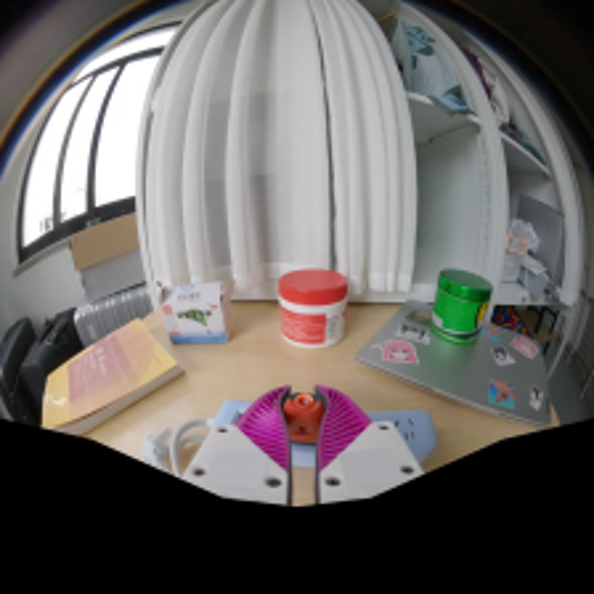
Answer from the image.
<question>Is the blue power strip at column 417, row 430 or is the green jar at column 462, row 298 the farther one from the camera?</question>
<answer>the green jar</answer>
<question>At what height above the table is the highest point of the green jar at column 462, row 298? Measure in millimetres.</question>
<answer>about 104 mm</answer>
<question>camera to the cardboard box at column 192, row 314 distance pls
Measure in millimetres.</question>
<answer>about 314 mm</answer>
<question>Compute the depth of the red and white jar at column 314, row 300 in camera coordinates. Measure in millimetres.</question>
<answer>about 287 mm</answer>
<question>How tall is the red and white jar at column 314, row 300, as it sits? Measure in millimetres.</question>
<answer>about 90 mm</answer>
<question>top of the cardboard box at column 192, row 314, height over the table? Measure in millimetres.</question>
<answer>about 84 mm</answer>
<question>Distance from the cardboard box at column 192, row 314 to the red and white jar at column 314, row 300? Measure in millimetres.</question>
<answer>about 177 mm</answer>
